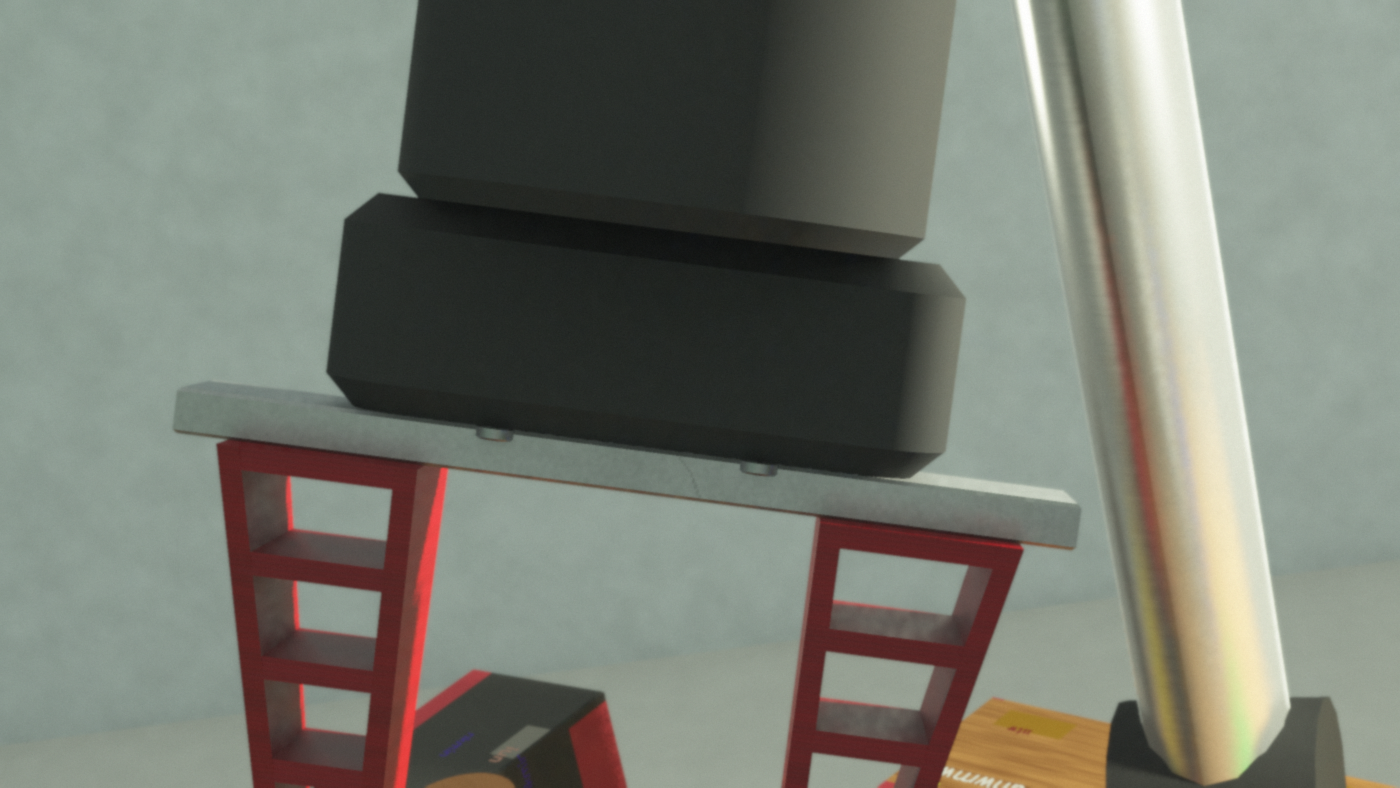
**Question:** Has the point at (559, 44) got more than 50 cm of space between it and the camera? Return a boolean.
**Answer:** False

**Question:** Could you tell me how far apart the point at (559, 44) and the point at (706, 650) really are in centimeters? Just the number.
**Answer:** 296.8

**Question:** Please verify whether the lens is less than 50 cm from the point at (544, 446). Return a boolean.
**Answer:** True

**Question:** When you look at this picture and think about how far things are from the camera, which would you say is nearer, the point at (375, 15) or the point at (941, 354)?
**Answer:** point at (941, 354)

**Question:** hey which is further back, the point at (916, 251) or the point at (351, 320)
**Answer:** point at (916, 251)

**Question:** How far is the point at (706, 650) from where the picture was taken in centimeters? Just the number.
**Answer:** 325.2

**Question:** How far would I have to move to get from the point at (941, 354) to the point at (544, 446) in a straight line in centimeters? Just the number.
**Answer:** 5.2

